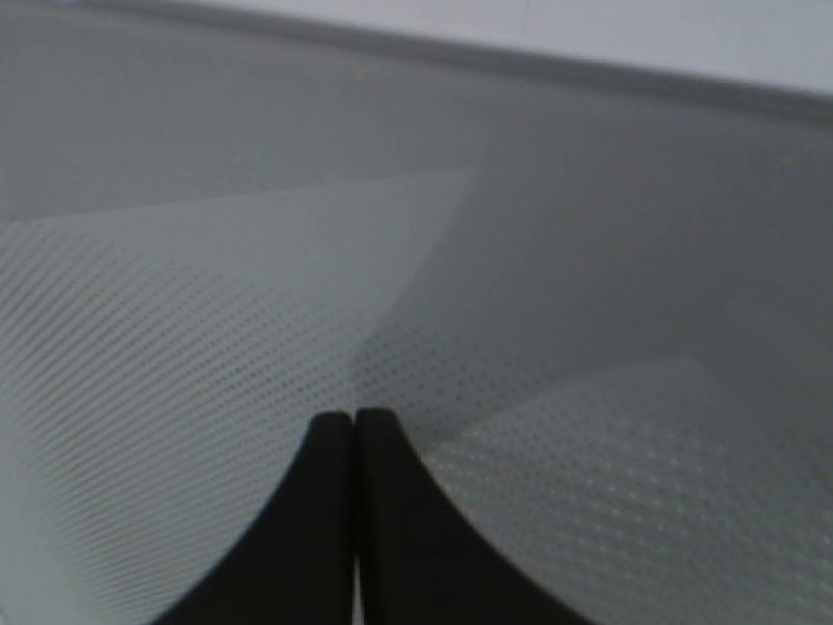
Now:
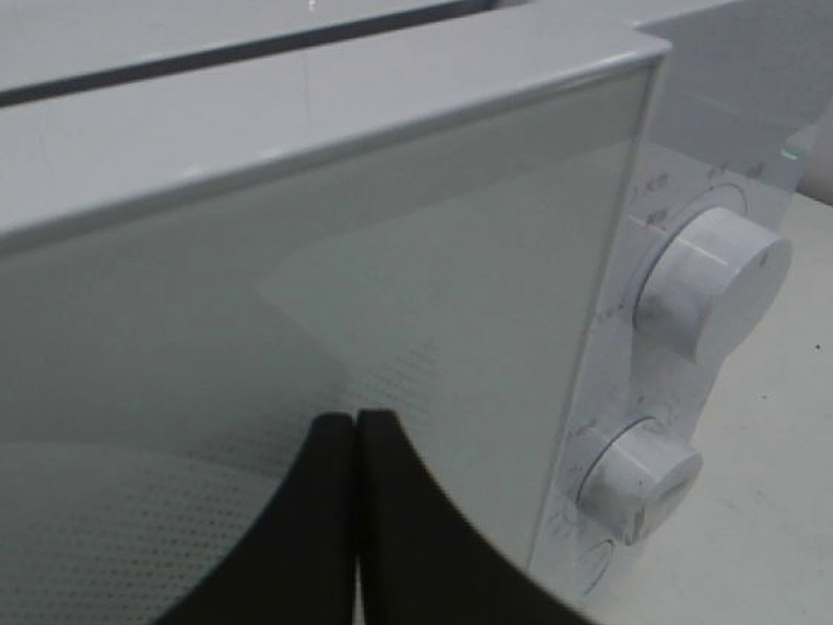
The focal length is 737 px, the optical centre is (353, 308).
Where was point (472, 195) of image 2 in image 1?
out of view
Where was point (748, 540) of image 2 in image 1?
out of view
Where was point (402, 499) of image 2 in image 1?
on the gripper
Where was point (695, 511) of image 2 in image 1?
out of view
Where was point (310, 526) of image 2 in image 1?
on the gripper
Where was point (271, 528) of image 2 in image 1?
on the gripper
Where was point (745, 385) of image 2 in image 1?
out of view
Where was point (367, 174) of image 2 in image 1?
out of view
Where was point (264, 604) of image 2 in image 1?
on the gripper
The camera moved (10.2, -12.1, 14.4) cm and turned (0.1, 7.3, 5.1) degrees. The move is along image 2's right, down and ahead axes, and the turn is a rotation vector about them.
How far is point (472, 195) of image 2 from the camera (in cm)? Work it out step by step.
In image 1: out of view, so can't triangulate
Depth by eye: about 11.7 cm
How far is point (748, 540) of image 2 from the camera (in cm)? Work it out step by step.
In image 1: out of view, so can't triangulate
Depth by eye: about 34.0 cm
